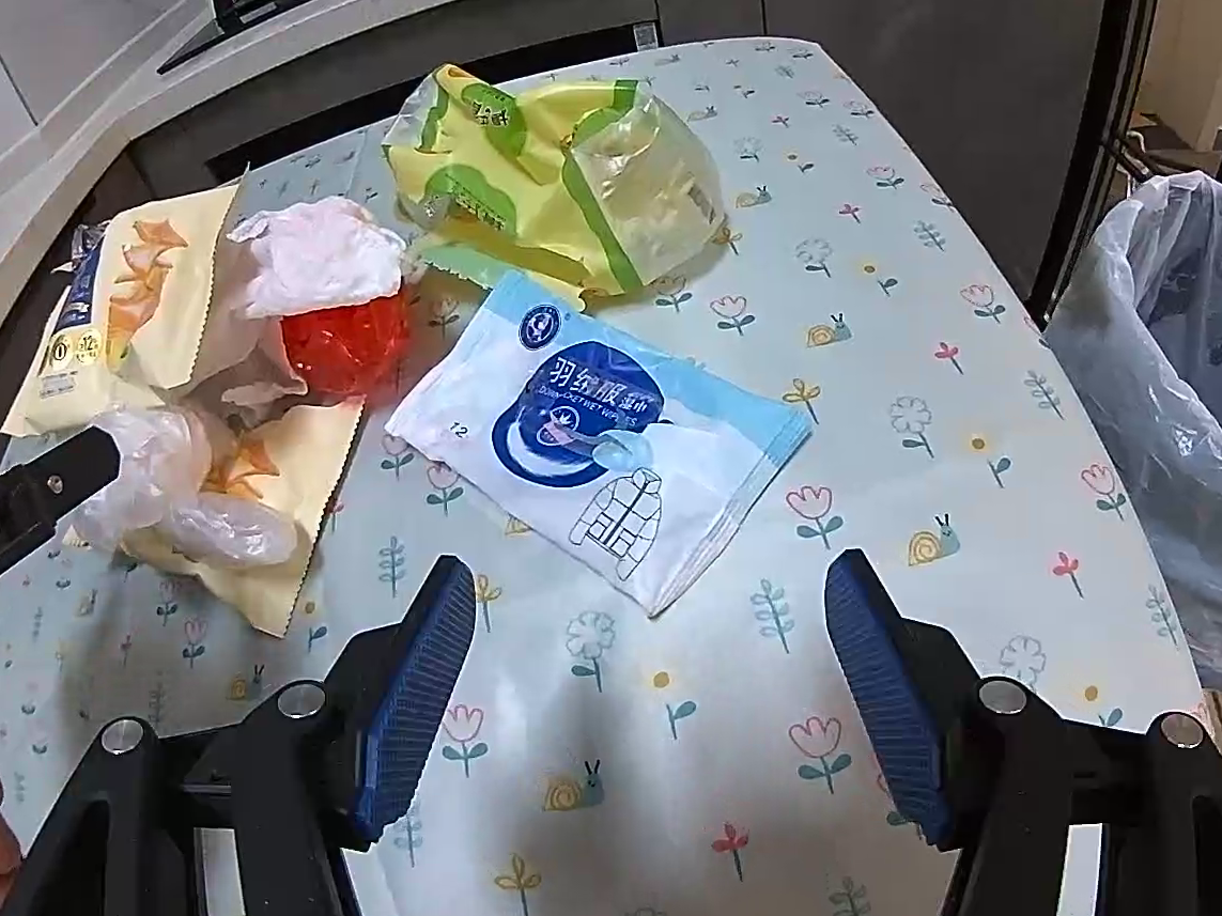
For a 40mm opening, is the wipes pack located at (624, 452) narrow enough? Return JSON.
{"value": false}
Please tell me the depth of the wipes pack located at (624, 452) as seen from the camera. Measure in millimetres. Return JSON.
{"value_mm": 220}
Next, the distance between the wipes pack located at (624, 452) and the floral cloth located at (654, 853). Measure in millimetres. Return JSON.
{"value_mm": 129}
